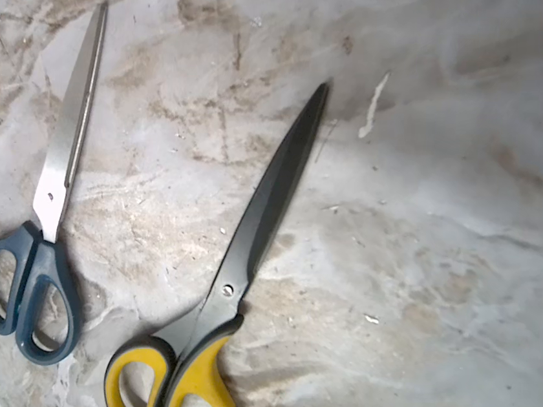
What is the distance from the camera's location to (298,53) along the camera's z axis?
0.144m

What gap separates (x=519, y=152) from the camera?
0.459 ft

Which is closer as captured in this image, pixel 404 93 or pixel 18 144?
pixel 404 93

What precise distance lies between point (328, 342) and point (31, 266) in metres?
0.137

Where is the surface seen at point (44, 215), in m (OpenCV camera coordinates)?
(-0.104, 0.005, 0.180)

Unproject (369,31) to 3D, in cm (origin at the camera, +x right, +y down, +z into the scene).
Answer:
(2.6, -4.6, 13.8)

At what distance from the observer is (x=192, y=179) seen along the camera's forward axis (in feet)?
0.543

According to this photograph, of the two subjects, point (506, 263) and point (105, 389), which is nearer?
point (506, 263)

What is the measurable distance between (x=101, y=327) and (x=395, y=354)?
0.128 m

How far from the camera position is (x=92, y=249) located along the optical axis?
0.188m

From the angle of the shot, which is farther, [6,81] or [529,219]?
[6,81]

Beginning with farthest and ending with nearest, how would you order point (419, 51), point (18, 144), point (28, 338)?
point (28, 338)
point (18, 144)
point (419, 51)

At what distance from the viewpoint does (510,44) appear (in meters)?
0.133

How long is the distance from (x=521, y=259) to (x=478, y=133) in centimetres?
3.7

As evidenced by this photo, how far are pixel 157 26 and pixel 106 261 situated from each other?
0.098 metres

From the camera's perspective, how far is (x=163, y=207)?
0.565ft

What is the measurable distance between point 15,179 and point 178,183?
0.291 feet

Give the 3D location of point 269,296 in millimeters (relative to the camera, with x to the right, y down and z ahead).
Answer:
(-3, 33, 172)

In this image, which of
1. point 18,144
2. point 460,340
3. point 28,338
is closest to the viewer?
point 460,340

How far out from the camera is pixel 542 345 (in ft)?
0.504

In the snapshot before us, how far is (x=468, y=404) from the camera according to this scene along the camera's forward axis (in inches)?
6.49

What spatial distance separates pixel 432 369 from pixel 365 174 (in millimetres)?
67

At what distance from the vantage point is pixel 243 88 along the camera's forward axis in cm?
15.1
